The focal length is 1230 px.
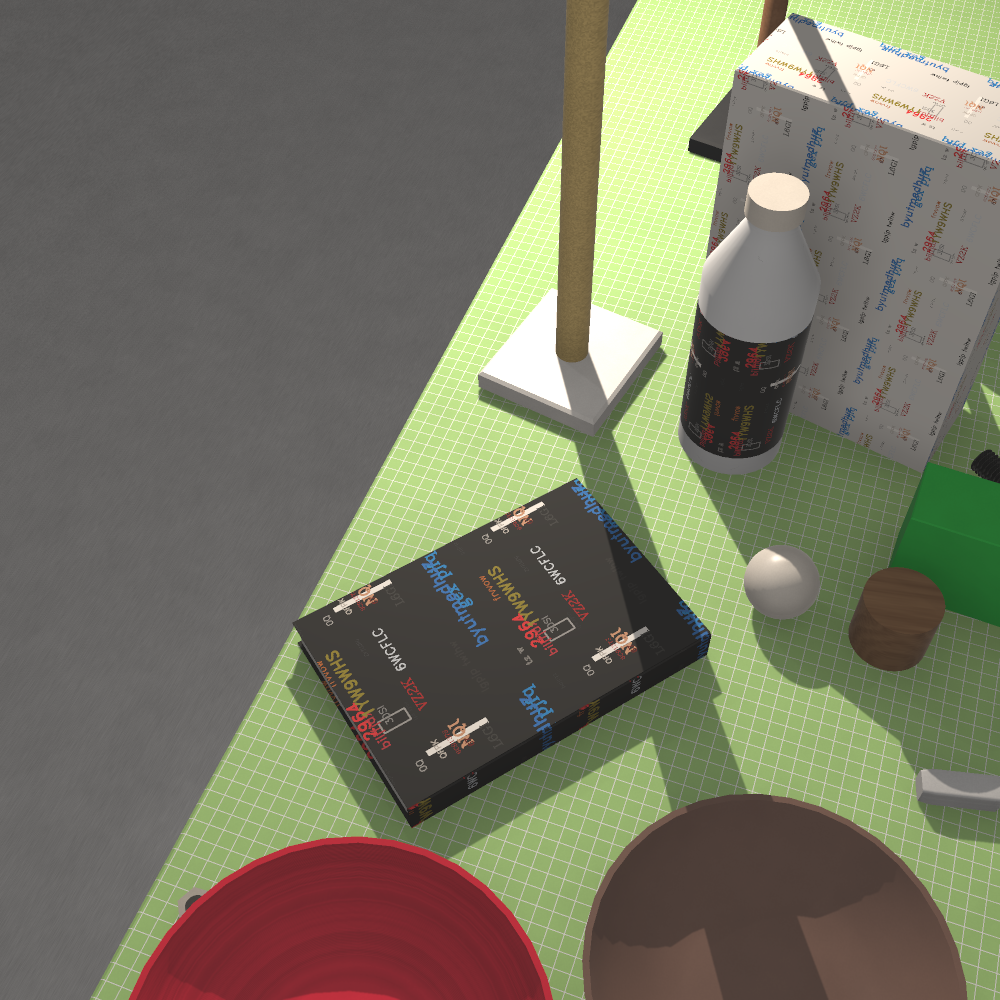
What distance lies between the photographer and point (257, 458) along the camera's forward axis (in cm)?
168.6

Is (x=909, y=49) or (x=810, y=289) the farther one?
(x=909, y=49)

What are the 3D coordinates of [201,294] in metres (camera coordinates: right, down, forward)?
(-0.459, -0.316, 1.891)

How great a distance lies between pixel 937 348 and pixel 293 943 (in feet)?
1.459

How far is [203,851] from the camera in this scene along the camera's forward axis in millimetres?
592

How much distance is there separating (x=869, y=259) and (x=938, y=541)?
15.2cm

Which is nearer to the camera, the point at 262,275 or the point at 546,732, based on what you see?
the point at 546,732

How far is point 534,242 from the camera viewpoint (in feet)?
2.830

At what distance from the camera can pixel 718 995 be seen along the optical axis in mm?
544

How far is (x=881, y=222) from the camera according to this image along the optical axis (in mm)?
628

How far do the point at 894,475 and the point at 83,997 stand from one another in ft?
3.230

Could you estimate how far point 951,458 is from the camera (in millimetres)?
737

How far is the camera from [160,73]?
2260 mm

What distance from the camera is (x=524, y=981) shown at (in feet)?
1.716

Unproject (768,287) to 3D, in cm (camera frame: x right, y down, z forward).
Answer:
(13.6, -10.8, 62.4)

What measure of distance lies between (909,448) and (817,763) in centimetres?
21.0

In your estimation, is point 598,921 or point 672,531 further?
point 672,531
